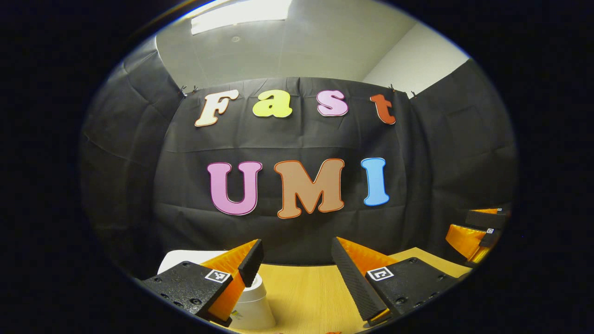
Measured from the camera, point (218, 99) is 78.3 centimeters away.
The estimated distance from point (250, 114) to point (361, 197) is 76.9 centimeters.
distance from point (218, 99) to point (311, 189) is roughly 88.1 centimeters
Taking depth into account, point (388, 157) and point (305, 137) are 45.8 centimeters apart.
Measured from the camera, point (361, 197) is 65.2 centimeters away.
